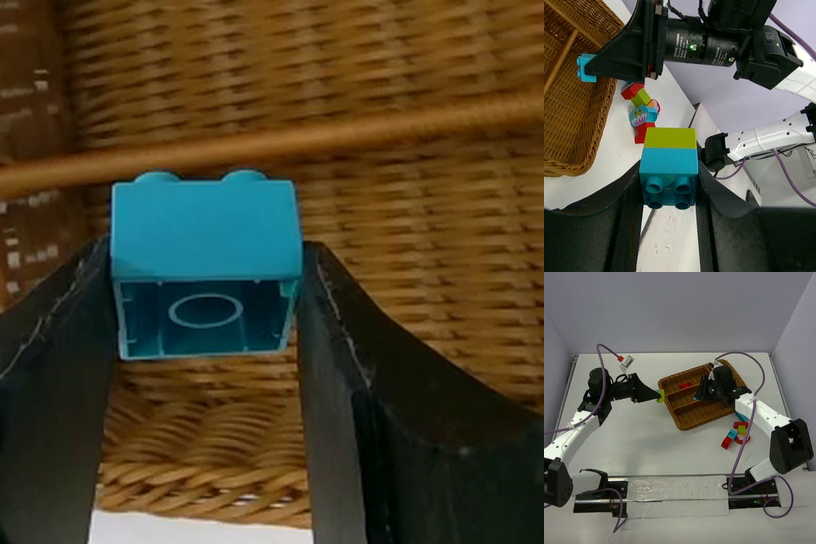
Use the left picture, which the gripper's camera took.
**Question:** Does the cyan brick at (204, 249) have a width larger than 5.9 cm?
**Answer:** No

